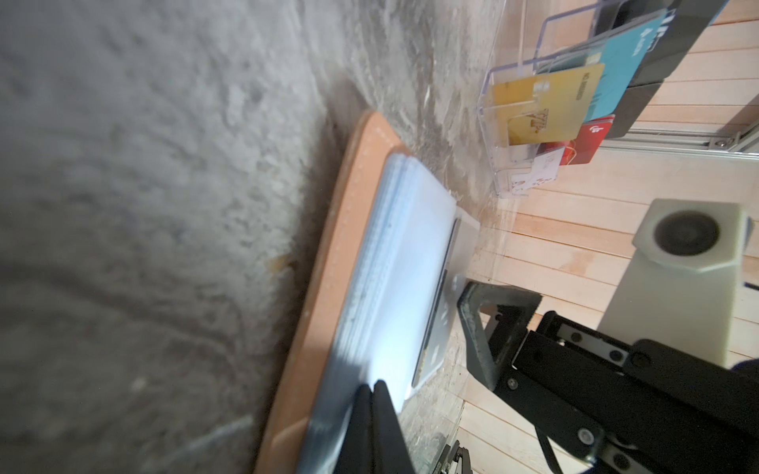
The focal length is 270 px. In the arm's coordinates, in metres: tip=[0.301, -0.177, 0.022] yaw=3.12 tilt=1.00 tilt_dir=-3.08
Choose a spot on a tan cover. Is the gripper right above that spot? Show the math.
Tan cover: pixel (329, 263)
Spot straight below the gripper: (345, 384)
Offset right in the image ≈ -0.012 m
Offset up in the image ≈ 0.054 m
Image right, in the arm's axes = (cos(yaw), sin(yaw)) = (cos(3.12), sin(3.12)) = (-1.000, 0.022)
Image up, in the arm's axes = (-sin(yaw), cos(yaw)) = (-0.022, -1.000)
Move = offset right × image right + offset up × image up = -0.012 × (-1.000, 0.022) + 0.054 × (-0.022, -1.000) = (0.011, -0.054) m
Target = tip + move = (0.301, -0.177) + (0.011, -0.054) = (0.312, -0.231) m
Length of the move = √(0.011² + (-0.054)²) = 0.055 m
Lined up (within 0.02 m)? 0.055 ≥ 0.02, so no
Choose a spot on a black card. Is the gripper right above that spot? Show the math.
Black card: pixel (432, 327)
Spot straight below the gripper: (345, 384)
Offset right in the image ≈ 0.059 m
Offset up in the image ≈ -0.011 m (measured in the arm's xy plane; from this camera angle, the point appears above the landing spot)
Image right, in the arm's axes = (cos(yaw), sin(yaw)) = (cos(3.12), sin(3.12)) = (-1.000, 0.022)
Image up, in the arm's axes = (-sin(yaw), cos(yaw)) = (-0.022, -1.000)
Move = offset right × image right + offset up × image up = 0.059 × (-1.000, 0.022) + (-0.011) × (-0.022, -1.000) = (-0.059, 0.012) m
Target = tip + move = (0.301, -0.177) + (-0.059, 0.012) = (0.242, -0.165) m
Length of the move = √((-0.059)² + 0.012²) = 0.060 m
Lined up (within 0.02 m)? 0.060 ≥ 0.02, so no
